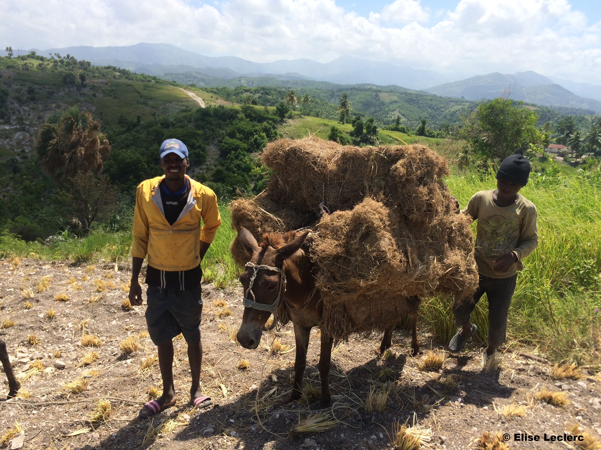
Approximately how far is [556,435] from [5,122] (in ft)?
289

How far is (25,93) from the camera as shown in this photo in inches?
2798

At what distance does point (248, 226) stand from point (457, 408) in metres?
2.73

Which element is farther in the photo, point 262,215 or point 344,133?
point 344,133

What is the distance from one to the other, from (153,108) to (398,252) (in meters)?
82.4

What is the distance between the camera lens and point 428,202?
9.78 feet

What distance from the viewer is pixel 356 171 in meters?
3.30

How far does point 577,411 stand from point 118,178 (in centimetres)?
5352

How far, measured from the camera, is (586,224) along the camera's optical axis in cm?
522

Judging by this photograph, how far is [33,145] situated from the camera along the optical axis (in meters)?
59.2

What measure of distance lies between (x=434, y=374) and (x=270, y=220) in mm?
2654

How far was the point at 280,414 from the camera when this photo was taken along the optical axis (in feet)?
10.4

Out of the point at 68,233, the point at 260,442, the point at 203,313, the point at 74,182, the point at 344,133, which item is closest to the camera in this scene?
the point at 260,442

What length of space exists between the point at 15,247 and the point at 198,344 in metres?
9.69

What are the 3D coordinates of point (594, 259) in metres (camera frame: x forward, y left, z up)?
(4.78, -4.35, -0.51)

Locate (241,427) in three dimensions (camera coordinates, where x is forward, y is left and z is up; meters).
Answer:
(3.05, 0.56, -1.91)

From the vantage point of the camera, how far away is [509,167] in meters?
3.17

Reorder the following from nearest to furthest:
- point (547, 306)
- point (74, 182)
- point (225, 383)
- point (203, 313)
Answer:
point (225, 383), point (547, 306), point (203, 313), point (74, 182)

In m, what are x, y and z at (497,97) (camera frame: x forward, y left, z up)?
(30.91, -18.82, 12.18)

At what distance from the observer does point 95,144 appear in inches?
964

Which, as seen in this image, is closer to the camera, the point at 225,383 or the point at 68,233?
the point at 225,383

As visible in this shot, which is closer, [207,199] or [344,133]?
[207,199]

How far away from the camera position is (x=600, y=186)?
264 inches
